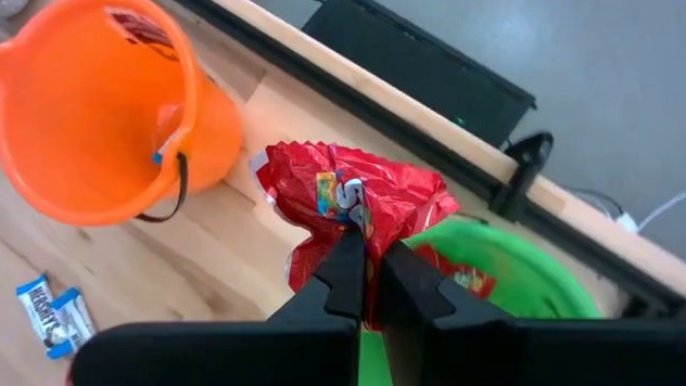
1. Of the point at (55, 272) and the point at (61, 65), which has the smaller depth? Return JSON.
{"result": "point at (61, 65)"}
2. Say the depth of the shiny red candy packet located at (355, 198). I need it in centimetres. Return JSON.
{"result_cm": 10.2}
3. How far off is the point at (624, 171) from whoever took this picture in centimetres? Return JSON.
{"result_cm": 103.9}
4. In terms of distance from the camera, does the point at (677, 151) exceed the point at (236, 94)? Return JSON.
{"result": true}
5. Tell me how far into the scene the point at (315, 130) sits, measured from the camera. I need it in centimetres. Return JSON.
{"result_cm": 35.3}
6. what is distance of the point at (34, 35) to the camera
I need it in centimetres. Return JSON.
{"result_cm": 25.8}
